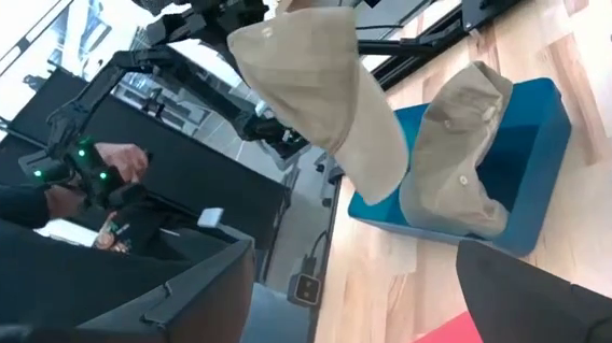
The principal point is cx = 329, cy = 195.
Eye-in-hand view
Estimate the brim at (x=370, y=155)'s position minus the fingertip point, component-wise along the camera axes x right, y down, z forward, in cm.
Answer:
(3.2, -5.8, 22.4)
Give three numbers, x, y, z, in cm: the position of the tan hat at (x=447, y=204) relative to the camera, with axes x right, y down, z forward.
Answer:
(11.4, 0.8, 32.5)
